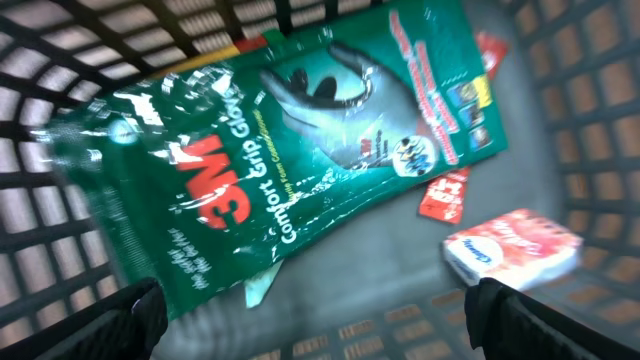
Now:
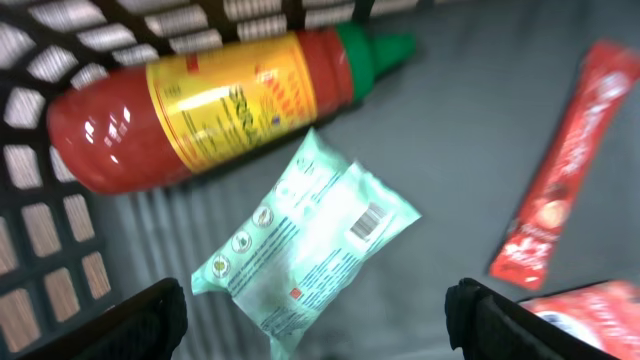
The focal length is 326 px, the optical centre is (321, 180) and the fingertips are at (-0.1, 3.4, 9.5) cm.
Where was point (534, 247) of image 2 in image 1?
[449, 186]
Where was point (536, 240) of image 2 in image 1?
[449, 180]
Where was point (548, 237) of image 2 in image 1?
[458, 178]
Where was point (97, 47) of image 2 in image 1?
[89, 64]
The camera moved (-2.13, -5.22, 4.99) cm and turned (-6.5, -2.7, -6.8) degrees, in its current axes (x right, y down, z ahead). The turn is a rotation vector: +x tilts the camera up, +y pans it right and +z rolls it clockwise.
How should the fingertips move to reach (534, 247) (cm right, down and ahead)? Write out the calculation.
Same point in image 1: (449, 186)
Lens distortion: small
With the camera's turn undone = (449, 186) rotated by (6.5, 2.7, 6.8) degrees = (468, 165)
Shift in y = 165 - 247 = -82 px
Pixels from centre = 165 - 180 = -15 px
Depth = (focal length * move down - pixels from centre * move ahead) / shift = (326 * (-5.22) - (-15) * 4.99) / (-82) = (-1701.72 - (-74.85)) / (-82) = -1626.87 / (-82) = 19.8 cm
Right of the camera ~ 13.1 cm
Down from the camera ~ 4.1 cm
Offset = (right, down, depth) - fingertips = (13.1, 4.1, 19.8) - (-0.1, 3.4, 9.5) = (13.2, 0.7, 10.3) cm
If I closed now, would that point be between the fingertips? no
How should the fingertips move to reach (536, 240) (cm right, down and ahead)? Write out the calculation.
Same point in image 1: (449, 180)
Lens distortion: small
With the camera's turn undone = (449, 180) rotated by (6.5, 2.7, 6.8) degrees = (469, 159)
Shift in y = 159 - 240 = -81 px
Pixels from centre = 159 - 180 = -21 px
Depth = (focal length * move down - pixels from centre * move ahead) / shift = (326 * (-5.22) - (-21) * 4.99) / (-81) = (-1701.72 - (-104.79)) / (-81) = -1596.93 / (-81) = 19.7 cm
Right of the camera ~ 13.2 cm
Down from the camera ~ 3.7 cm
Offset = (right, down, depth) - fingertips = (13.2, 3.7, 19.7) - (-0.1, 3.4, 9.5) = (13.3, 0.3, 10.2) cm
If I closed now, would that point be between the fingertips? no
